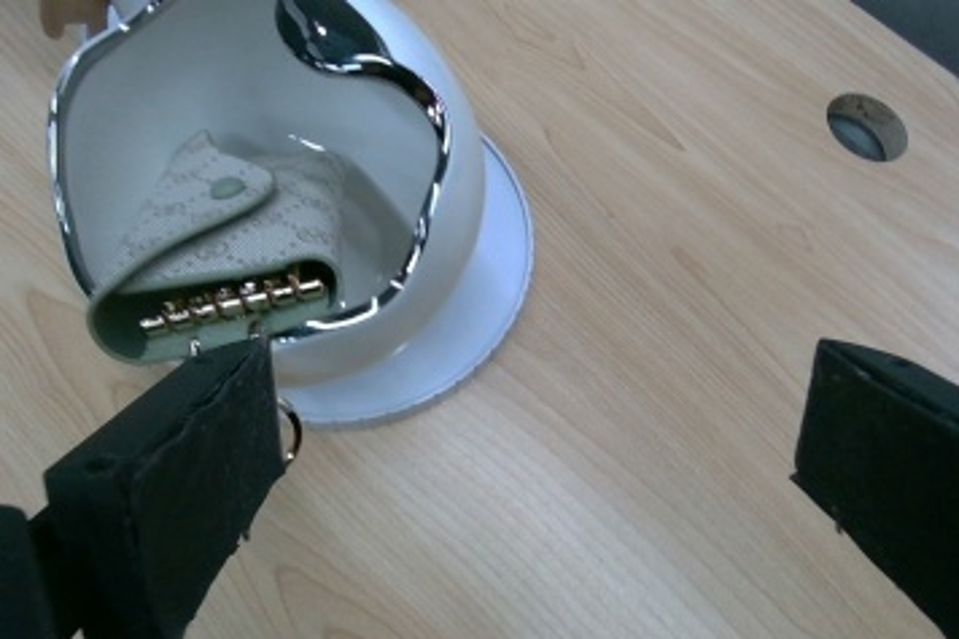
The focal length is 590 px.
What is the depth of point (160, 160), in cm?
21.6
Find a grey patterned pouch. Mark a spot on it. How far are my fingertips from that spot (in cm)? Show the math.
Where the fingertips would meet: pixel (532, 368), depth ~ 11.2 cm
Grey patterned pouch: pixel (224, 268), depth ~ 15.0 cm
Ahead = object depth - fingertip depth = 15.0 - 11.2 = 3.8 cm
Right of the fingertips ~ -7.6 cm
Down from the fingertips ~ -2.3 cm
Straight-line distance = sqrt(ahead**2 + right**2 + down**2) = sqrt(3.8**2 + (-7.6)**2 + (-2.3)**2) = 8.8 cm
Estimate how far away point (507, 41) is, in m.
0.325
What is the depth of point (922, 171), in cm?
32.8
